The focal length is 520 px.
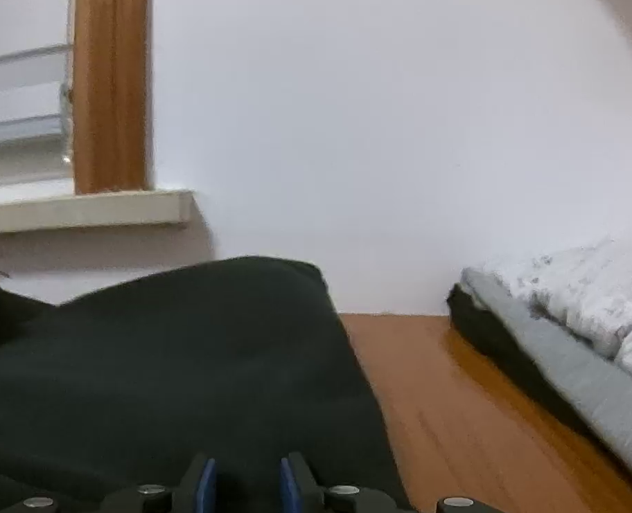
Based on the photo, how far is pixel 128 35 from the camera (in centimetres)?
41.2

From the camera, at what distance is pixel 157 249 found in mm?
442

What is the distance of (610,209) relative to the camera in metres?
0.46

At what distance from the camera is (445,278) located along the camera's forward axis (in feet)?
1.50

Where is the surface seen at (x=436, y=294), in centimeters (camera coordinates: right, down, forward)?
(10.8, 3.1, 45.5)

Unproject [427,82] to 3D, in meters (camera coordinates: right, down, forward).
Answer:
(0.100, -0.157, 0.437)

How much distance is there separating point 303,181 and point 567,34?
12.11 inches

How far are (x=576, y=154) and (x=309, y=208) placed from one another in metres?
0.27

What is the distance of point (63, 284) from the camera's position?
0.44m

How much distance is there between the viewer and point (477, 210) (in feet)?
1.49

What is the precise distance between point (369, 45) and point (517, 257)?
9.09 inches

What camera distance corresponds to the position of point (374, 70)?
17.05 inches

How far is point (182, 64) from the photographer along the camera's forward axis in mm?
421

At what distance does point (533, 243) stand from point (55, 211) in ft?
1.42

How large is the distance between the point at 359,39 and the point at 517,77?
0.491 ft

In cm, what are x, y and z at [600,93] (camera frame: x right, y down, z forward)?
(28.5, -17.4, 44.5)

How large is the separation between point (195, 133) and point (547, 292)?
317 millimetres

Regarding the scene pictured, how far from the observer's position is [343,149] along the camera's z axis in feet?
1.45
